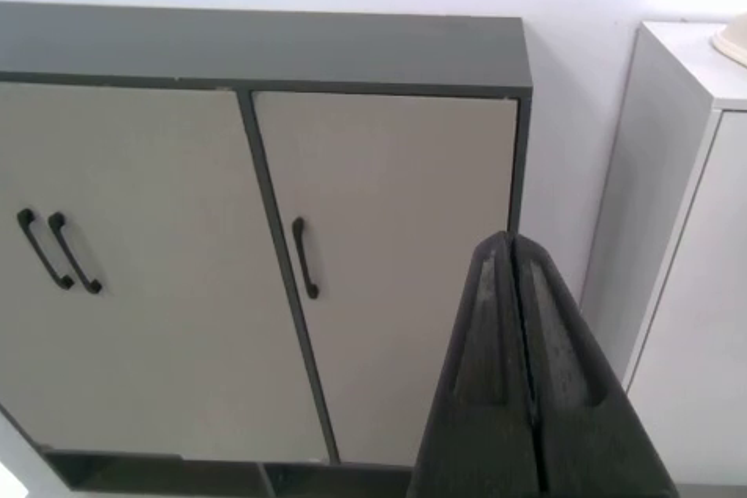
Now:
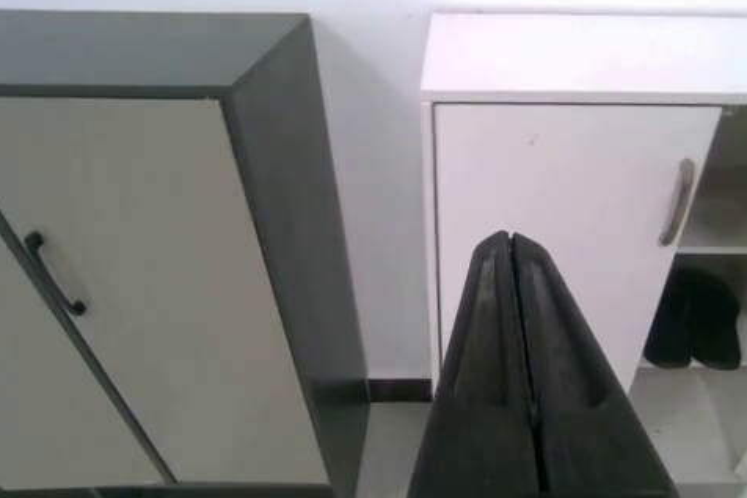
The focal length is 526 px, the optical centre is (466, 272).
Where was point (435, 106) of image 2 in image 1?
[723, 113]
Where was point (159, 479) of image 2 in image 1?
[325, 458]
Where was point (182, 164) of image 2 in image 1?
[463, 159]
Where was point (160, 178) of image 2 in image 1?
[437, 172]
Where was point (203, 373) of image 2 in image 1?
[406, 358]
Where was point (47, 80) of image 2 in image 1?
[357, 79]
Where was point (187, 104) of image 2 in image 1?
[488, 104]
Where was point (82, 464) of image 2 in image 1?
[258, 440]
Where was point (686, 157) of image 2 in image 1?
out of view
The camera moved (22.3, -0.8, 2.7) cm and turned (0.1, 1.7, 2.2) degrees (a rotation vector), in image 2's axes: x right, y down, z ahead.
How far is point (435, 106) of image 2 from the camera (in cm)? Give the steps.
Same point in image 1: (723, 113)
Lens distortion: small
Without the rotation = (723, 113) rotated by (-0.1, -1.7, -2.2) degrees = (698, 107)
Parallax in x = 698 − 435 = 263 px
Pixels from centre = 698 − 466 = 232 px
Depth = (focal length × move right − pixels from centre × move ahead) ÷ parallax = (526 × 22.3 − 232 × 2.7) ÷ 263 = (11729.8 − 626.4) ÷ 263 = 11103.4 ÷ 263 = 42.2 cm
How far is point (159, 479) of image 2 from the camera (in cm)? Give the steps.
Same point in image 1: (325, 458)
Lens distortion: small
Without the rotation = (325, 458) rotated by (-0.1, -1.7, -2.2) degrees = (315, 466)
Parallax in x = 315 − 159 = 156 px
Pixels from centre = 315 − 466 = -151 px
Depth = (focal length × move right − pixels from centre × move ahead) ÷ parallax = (526 × 22.3 − (-151) × 2.7) ÷ 156 = (11729.8 − (-407.7)) ÷ 156 = 12137.5 ÷ 156 = 77.8 cm
